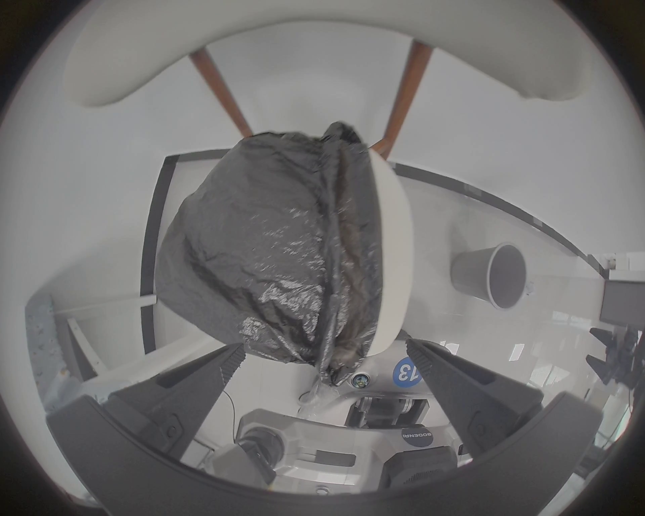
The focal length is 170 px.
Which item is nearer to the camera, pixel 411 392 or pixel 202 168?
pixel 411 392

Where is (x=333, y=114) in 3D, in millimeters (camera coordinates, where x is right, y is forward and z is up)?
(30, 442, 450)

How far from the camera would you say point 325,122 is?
0.489 meters

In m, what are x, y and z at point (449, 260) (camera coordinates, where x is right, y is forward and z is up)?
(0.503, 0.604, -0.004)

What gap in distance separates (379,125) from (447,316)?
29.29 inches

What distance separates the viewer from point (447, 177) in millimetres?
577

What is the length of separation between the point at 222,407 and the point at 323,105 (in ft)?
4.319

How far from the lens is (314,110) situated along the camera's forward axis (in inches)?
17.20

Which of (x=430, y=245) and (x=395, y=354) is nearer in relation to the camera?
(x=395, y=354)

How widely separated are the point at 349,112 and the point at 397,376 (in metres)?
0.759

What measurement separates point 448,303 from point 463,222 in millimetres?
345

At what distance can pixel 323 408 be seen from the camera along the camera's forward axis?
416 mm

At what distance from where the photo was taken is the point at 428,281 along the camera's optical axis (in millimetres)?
606

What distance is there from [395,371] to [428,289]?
1.155 feet

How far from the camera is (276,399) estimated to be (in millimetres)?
614

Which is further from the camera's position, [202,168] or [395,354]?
[202,168]

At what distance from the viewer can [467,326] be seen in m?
0.592

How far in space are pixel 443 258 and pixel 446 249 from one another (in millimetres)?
40

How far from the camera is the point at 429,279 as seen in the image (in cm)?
60.6

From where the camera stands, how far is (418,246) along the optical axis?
0.611 m

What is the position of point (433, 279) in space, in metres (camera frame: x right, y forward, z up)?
(0.428, 0.605, -0.078)
